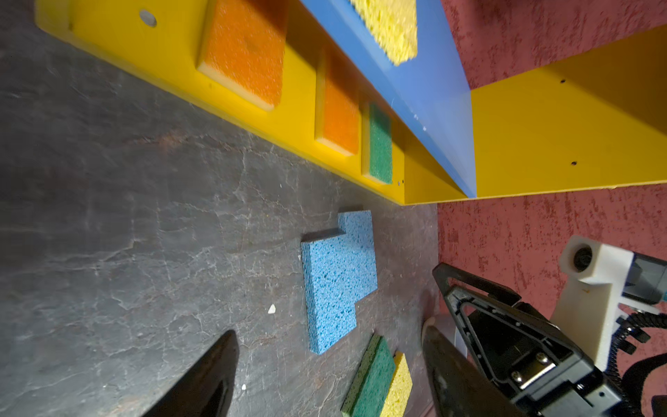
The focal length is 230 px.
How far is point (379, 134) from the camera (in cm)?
38.8
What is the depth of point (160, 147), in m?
0.175
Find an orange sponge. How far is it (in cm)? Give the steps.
Location: (241, 52)
Edge pixels: (201, 49), (283, 55)
Size in pixels = sqrt((283 - 201)**2 + (55 - 49)**2) = 82 px
Physical size ~ 7.6 cm
Depth = focal length * physical size / size in pixels = 230 * 7.6 / 82 = 21.3 cm
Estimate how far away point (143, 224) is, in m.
0.164
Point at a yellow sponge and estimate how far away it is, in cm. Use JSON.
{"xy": [401, 381], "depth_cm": 41.9}
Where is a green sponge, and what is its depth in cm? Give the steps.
Location: (376, 161)
Edge pixels: (377, 106), (377, 182)
Size in pixels = 182 - 106 = 76 px
Physical size ~ 11.9 cm
Depth = focal length * physical size / size in pixels = 230 * 11.9 / 76 = 36.0 cm
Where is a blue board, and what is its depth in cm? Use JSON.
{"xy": [425, 89], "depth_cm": 22.1}
